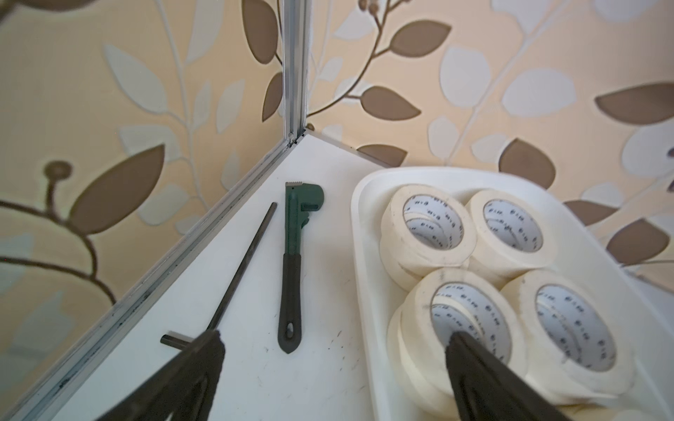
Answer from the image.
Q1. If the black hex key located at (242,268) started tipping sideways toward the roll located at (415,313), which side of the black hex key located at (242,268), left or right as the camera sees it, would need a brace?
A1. right

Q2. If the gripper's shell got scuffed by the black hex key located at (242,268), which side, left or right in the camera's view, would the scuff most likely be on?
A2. left

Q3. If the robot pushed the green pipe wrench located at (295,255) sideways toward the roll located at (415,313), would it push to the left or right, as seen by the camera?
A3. right

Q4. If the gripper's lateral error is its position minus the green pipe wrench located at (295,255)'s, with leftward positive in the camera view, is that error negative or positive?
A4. negative

